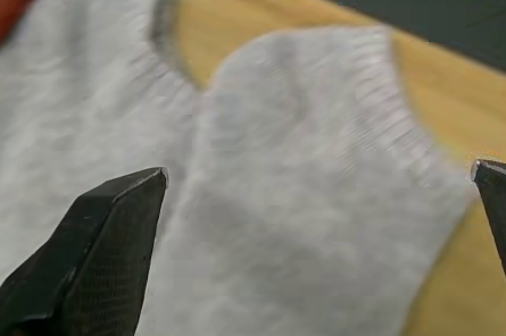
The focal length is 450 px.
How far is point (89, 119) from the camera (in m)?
0.144
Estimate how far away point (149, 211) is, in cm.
9.3
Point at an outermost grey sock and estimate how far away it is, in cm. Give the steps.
Position in the image: (322, 203)
Edges: (181, 194), (428, 271)
Size in pixels = √((428 − 181)² + (271 − 194)²) = 259 px
Actual size ≈ 7.6 cm
Distance from the camera = focal length × actual size ÷ size in pixels = 450 × 7.6 ÷ 259 = 13.2 cm
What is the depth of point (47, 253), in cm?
6.5
